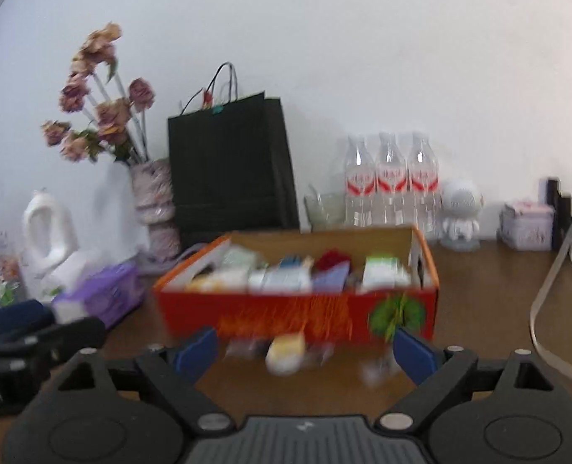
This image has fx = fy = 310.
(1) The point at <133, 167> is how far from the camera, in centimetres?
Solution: 66.7 centimeters
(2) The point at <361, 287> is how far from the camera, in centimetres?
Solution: 41.1 centimeters
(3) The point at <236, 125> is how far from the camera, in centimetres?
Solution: 57.9 centimeters
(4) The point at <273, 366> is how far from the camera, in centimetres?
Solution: 29.1 centimeters
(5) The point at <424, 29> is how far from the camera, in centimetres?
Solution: 49.7 centimeters
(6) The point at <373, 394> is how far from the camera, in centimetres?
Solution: 23.6 centimeters
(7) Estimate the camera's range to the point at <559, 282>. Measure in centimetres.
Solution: 33.2 centimeters
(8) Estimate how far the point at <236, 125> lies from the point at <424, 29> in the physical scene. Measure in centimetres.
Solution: 44.1 centimeters
